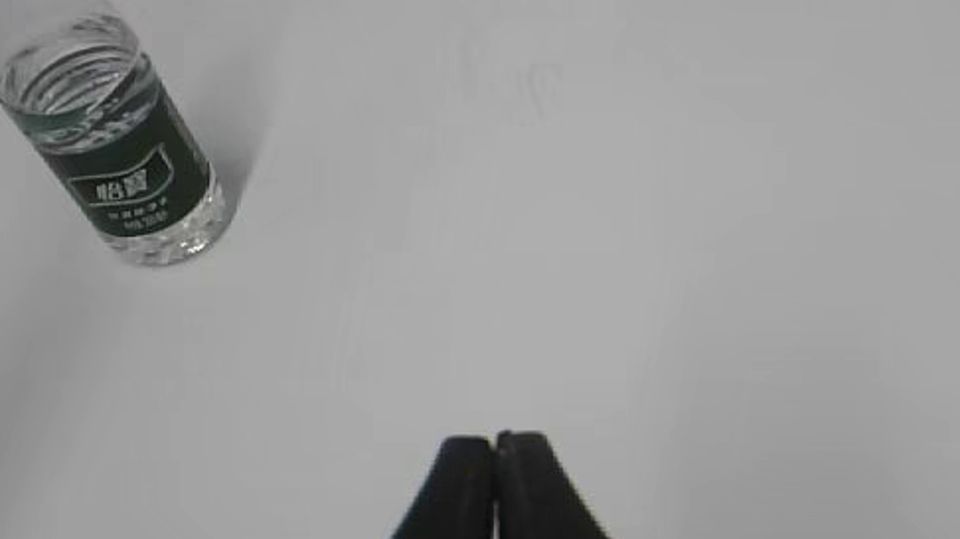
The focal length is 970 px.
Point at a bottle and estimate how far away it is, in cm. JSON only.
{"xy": [80, 89], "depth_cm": 35.5}
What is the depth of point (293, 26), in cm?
54.3
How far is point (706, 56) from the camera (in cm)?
48.7
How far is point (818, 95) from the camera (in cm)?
46.1
